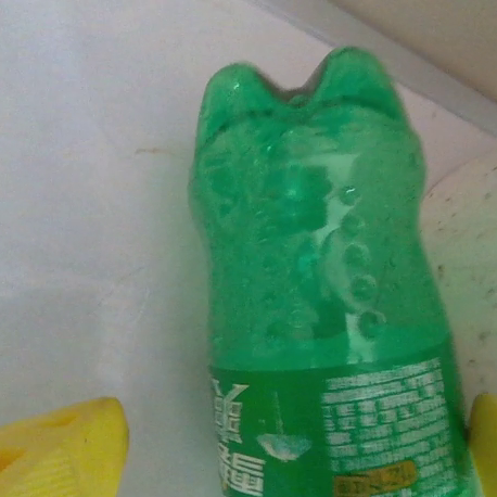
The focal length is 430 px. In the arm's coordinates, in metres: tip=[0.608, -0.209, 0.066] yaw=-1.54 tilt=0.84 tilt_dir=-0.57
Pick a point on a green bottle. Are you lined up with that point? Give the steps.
Green bottle: at (310, 282)
Spot straight below the gripper: (296, 418)
Gap right in the picture ≈ -0.008 m, ignoring height (the point only appears right of the landing spot because of the viewpoint)
Gap up in the picture ≈ 0.027 m
Picture right, in the arm's axes = (cos(yaw), sin(yaw)) = (cos(-1.54), sin(-1.54)) = (0.031, -1.000)
Picture up, in the arm's axes = (-sin(yaw), cos(yaw)) = (1.000, 0.031)
Move = gap right × picture right + gap up × picture up = -0.008 × (0.031, -1.000) + 0.027 × (1.000, 0.031) = (0.027, 0.009) m
New position = tip + move = (0.608, -0.209) + (0.027, 0.009) = (0.635, -0.200) m
Distance to move = √(0.027² + 0.009²) = 0.028 m
Lined up (within 0.02 m)? 0.028 ≥ 0.02, so no
